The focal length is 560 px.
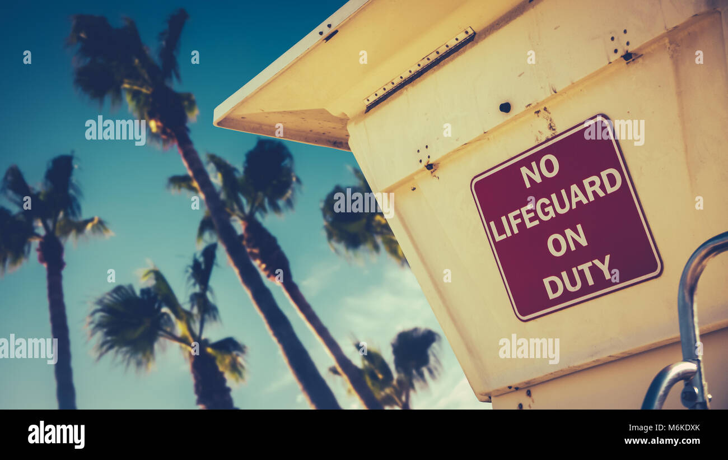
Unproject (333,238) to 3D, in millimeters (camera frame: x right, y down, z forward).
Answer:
(-672, 197, 12328)

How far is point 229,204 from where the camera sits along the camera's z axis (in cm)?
1199

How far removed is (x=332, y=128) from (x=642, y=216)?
1562mm

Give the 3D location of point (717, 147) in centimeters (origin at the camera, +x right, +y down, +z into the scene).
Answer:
(107, -25, 169)

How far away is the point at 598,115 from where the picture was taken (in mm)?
1896

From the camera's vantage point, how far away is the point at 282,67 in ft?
7.75

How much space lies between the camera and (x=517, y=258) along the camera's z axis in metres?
2.11

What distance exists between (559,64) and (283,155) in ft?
34.7

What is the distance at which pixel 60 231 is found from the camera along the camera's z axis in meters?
13.3

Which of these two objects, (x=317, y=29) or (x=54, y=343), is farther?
(x=54, y=343)

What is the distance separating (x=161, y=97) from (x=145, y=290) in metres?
4.15

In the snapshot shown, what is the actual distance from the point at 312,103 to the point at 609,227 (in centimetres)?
141

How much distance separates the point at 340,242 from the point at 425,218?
9920 millimetres

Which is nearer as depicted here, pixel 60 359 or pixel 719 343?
pixel 719 343

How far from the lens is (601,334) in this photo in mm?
1966

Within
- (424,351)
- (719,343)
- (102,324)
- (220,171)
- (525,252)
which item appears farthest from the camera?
(424,351)

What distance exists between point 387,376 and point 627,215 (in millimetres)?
13749

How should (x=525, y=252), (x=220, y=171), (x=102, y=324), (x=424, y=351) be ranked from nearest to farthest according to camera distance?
(x=525, y=252)
(x=102, y=324)
(x=220, y=171)
(x=424, y=351)

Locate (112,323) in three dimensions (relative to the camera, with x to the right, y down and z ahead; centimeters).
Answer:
(-453, 168, 1007)

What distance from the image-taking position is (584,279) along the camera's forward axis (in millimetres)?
1977

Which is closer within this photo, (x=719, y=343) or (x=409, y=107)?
(x=719, y=343)

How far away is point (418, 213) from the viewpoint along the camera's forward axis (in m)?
2.42

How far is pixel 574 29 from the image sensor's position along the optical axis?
6.23 feet
